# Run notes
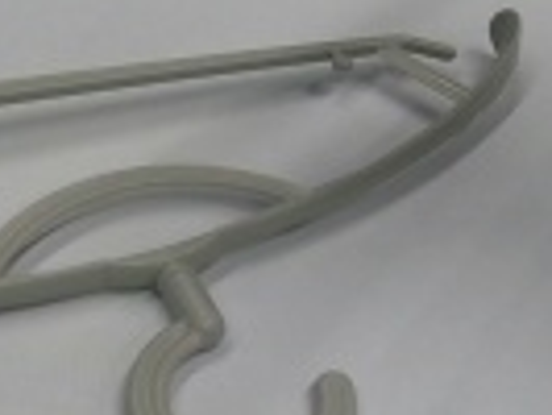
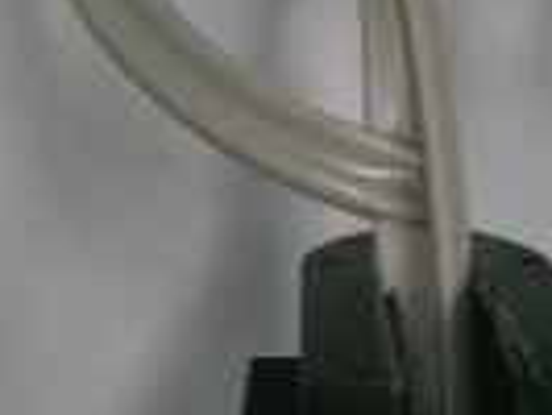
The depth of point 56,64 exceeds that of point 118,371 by 0.9 inches.
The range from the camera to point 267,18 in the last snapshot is 6.1 inches.
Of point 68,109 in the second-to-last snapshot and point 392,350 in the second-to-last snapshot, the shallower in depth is point 392,350 in the second-to-last snapshot.
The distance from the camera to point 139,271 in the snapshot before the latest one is 11.8 inches.
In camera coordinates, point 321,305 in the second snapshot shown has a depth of 3.5 inches.
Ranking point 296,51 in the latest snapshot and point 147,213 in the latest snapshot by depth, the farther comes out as point 296,51 in the latest snapshot.
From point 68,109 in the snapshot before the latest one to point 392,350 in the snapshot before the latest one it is 6.9 inches.
